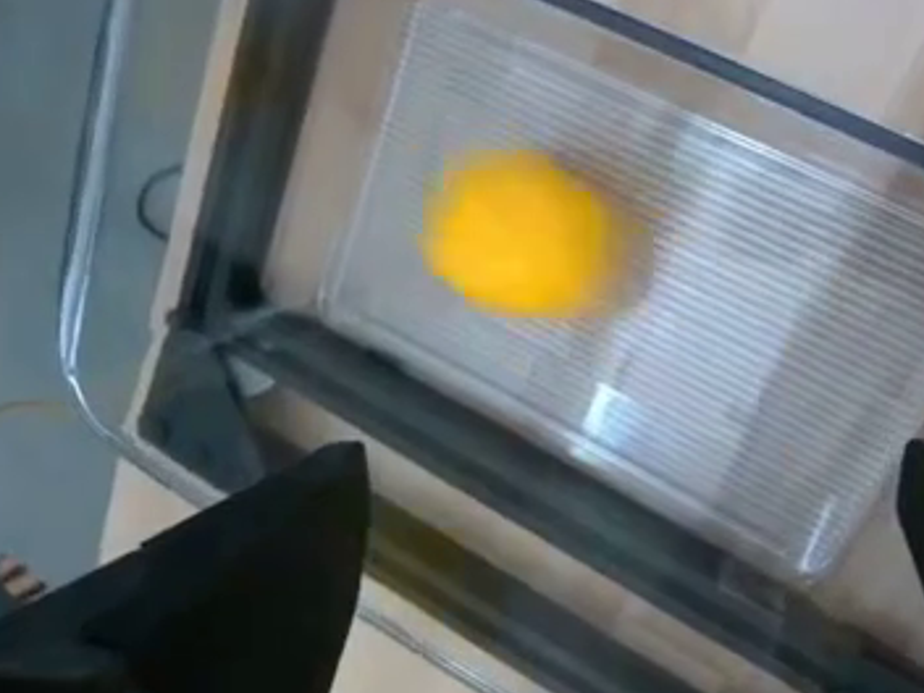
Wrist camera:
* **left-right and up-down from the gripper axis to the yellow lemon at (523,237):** 2.0 centimetres left, 0.0 centimetres up
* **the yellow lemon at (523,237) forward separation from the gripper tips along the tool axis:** 13.7 centimetres
